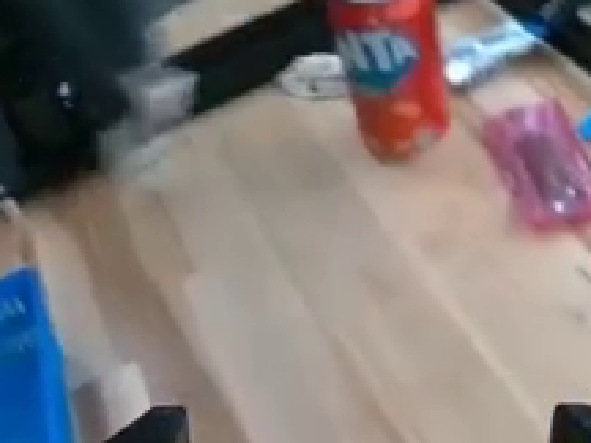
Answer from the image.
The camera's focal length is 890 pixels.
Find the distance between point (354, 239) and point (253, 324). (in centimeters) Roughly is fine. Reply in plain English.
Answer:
Going straight from point (354, 239) to point (253, 324) covers 9 cm.
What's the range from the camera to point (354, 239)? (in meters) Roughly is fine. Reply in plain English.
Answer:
The estimated depth of point (354, 239) from the camera is 0.57 m.
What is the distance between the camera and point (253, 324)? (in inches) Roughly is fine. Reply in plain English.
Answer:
Measured from the camera, point (253, 324) is 21 in away.
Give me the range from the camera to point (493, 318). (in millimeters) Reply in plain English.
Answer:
From where the picture was taken, point (493, 318) is about 494 mm away.
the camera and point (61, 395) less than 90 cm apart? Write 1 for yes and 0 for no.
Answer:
1
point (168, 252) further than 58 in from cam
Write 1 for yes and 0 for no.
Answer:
0
